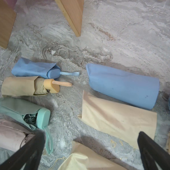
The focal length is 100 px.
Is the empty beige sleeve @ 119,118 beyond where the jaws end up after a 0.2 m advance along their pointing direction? No
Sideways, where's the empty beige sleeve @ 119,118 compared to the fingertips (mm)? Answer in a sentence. The horizontal offset in the image from the tool tip to the empty beige sleeve @ 119,118 is 64 mm to the right.
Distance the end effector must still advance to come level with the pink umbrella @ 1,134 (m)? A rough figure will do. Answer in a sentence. Projected onto the approach axis, the distance from the fingertips to the pink umbrella @ 1,134 comes to 0.12 m.
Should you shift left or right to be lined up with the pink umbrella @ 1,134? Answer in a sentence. For alignment with the pink umbrella @ 1,134, the direction of travel is left.
